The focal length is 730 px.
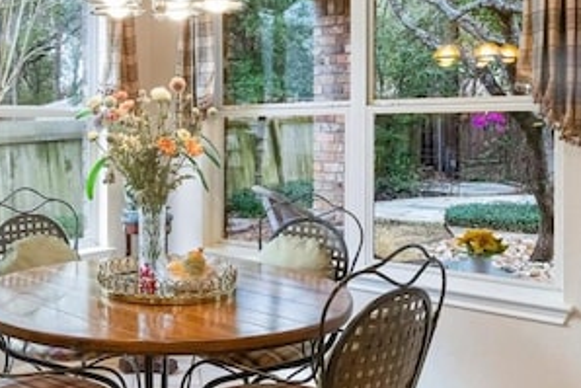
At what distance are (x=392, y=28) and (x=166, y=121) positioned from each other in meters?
1.55

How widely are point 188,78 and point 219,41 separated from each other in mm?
281

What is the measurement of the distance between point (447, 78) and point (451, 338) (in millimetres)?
1138

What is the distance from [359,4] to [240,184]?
1.21 m

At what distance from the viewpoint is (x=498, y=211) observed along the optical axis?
338 cm

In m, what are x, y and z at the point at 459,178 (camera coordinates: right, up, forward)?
(0.73, 0.08, 3.45)

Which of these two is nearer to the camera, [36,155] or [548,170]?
[548,170]

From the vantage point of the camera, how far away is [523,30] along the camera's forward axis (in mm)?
3040

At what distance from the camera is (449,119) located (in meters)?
3.43

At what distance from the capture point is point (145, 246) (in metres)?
2.52

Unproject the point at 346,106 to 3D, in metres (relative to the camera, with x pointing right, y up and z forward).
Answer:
(0.26, 0.44, 3.68)

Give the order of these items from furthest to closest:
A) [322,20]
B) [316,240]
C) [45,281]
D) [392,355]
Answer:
[322,20], [316,240], [45,281], [392,355]

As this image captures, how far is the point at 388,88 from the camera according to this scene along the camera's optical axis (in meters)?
3.58

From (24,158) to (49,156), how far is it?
167 mm

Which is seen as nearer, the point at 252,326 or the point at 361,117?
the point at 252,326

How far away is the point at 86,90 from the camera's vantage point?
405 centimetres

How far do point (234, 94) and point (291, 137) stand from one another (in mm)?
448

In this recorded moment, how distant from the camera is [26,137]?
374 cm

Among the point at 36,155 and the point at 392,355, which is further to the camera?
the point at 36,155

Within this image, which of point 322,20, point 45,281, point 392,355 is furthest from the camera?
point 322,20

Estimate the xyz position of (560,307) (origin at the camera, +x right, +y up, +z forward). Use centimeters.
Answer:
(102, -43, 310)

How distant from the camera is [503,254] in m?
3.35

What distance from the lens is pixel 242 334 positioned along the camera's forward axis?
2.00 meters
